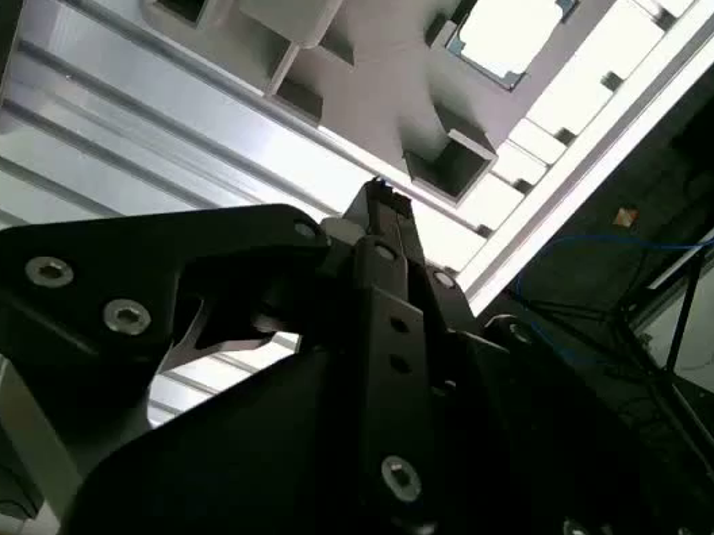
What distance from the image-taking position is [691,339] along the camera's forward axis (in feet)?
4.470

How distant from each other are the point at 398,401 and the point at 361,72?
0.843ft

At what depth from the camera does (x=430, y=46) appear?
0.283 m

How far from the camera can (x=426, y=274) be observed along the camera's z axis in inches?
5.23

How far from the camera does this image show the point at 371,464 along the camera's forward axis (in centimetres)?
6.8

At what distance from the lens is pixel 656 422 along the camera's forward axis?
5.481ft

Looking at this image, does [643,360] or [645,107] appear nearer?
[645,107]

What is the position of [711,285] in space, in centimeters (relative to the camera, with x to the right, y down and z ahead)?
(82.1, 4.2, 126.4)

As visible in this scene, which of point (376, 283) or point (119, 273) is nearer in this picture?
point (119, 273)

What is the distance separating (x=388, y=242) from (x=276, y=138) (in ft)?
0.680

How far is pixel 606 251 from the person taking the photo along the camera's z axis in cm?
135.5

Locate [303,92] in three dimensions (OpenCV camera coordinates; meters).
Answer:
(-0.030, -0.098, 0.296)

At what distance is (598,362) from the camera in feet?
5.026

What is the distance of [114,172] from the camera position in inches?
13.05

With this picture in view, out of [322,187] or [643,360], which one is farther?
[643,360]

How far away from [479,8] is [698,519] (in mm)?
252

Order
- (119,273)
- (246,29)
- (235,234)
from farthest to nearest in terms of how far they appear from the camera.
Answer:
(246,29), (235,234), (119,273)

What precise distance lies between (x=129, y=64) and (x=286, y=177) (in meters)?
0.112

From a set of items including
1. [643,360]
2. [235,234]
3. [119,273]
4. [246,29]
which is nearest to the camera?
[119,273]

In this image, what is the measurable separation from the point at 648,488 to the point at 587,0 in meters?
0.269

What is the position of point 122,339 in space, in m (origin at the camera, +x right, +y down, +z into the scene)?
(-0.032, 0.010, 0.073)

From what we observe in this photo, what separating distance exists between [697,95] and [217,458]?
1352 millimetres

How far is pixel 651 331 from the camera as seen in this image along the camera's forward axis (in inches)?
52.04
